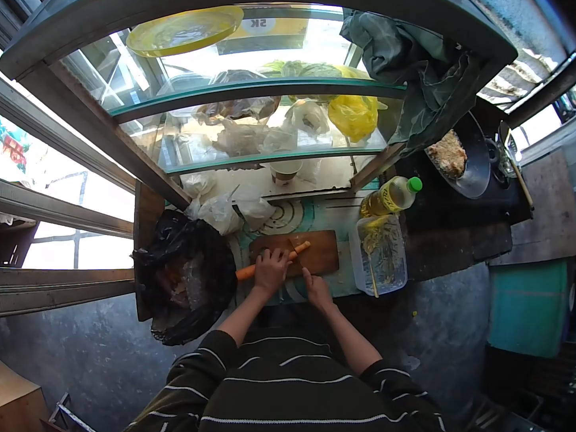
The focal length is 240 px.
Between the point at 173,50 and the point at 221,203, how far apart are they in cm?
27.0

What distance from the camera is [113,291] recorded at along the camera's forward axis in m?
0.35

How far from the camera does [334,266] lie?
64.4 centimetres

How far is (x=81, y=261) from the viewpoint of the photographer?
1.23 metres

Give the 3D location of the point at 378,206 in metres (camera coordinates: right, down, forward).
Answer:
(0.237, -0.027, 0.608)

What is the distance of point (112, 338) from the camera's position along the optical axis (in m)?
1.14

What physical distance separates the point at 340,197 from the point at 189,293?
476 millimetres

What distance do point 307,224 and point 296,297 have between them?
0.657ft

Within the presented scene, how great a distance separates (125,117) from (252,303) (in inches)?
16.48

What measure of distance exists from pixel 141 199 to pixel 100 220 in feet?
0.43

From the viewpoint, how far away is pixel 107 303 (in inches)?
45.93

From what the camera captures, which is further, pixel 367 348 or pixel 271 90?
pixel 367 348

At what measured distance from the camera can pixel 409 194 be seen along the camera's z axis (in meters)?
0.51

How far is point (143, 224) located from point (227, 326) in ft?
0.97

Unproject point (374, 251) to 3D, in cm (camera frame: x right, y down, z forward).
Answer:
(25.2, 9.8, 66.9)

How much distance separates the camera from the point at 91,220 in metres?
0.33

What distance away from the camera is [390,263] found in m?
0.66

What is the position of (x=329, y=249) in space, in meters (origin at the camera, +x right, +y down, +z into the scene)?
(0.115, 0.090, 0.652)

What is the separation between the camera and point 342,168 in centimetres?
67.0
